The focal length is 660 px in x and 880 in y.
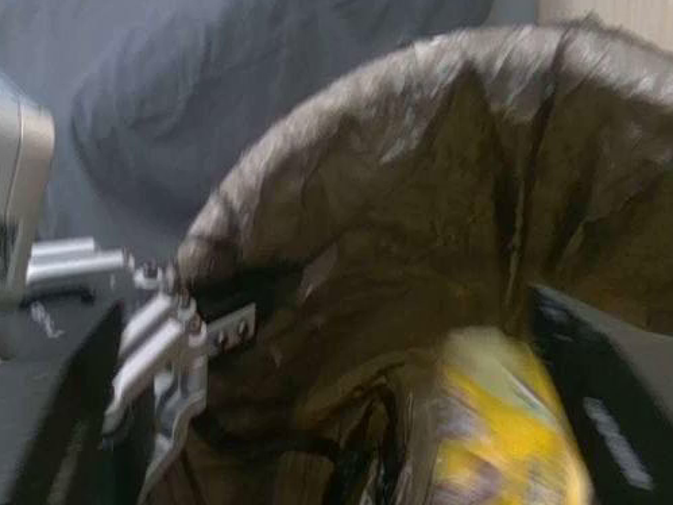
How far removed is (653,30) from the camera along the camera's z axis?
966 mm

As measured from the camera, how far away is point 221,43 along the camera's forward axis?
0.675m

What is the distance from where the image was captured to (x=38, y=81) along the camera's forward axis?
632 mm

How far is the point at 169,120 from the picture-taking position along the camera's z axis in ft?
2.148

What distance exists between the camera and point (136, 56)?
63.9 centimetres

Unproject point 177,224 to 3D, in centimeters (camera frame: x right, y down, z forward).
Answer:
(-16.8, -2.1, 68.3)

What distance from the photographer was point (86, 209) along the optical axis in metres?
0.607

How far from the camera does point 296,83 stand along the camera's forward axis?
0.741 m

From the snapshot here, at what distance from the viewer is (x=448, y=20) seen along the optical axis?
0.881 meters

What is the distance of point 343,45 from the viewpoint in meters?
0.772
